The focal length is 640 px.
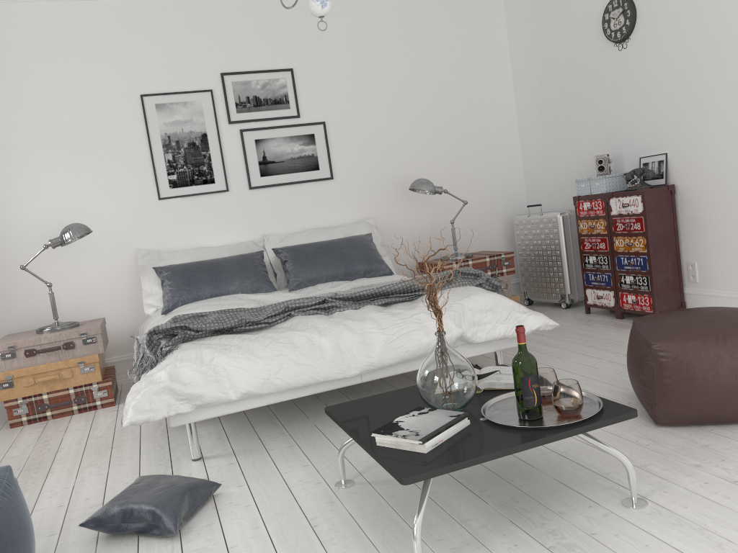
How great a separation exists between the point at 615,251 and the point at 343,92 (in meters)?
2.56

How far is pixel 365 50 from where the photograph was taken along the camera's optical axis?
548 cm

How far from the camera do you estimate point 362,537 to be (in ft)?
6.86

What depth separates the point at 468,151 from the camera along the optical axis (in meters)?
5.86

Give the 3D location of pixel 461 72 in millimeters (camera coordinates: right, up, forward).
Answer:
(840, 1852, 5794)

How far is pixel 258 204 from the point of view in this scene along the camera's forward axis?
17.2 feet

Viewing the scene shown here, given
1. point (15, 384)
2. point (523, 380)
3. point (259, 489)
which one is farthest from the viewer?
point (15, 384)

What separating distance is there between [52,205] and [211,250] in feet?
3.94

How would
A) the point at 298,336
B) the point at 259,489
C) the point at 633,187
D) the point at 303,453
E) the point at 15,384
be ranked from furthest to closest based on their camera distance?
the point at 633,187 > the point at 15,384 > the point at 298,336 > the point at 303,453 > the point at 259,489

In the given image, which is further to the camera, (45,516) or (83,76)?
(83,76)

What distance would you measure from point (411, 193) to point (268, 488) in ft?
11.8

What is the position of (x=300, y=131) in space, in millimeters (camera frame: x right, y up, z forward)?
(-568, 1210, 5327)

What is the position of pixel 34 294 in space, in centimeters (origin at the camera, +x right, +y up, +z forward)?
(-248, -14, 473)

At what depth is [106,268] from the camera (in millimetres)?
4888

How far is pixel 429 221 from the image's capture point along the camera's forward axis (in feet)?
18.9

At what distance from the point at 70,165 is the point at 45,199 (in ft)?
1.02

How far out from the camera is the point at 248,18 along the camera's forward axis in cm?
515

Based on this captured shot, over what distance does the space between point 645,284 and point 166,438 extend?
3.26 m

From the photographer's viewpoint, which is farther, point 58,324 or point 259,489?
point 58,324

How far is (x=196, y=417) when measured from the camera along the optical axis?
2.93 metres

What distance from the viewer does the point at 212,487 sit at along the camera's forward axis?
8.40ft

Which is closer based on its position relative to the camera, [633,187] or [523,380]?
[523,380]

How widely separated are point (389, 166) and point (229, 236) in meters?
1.52
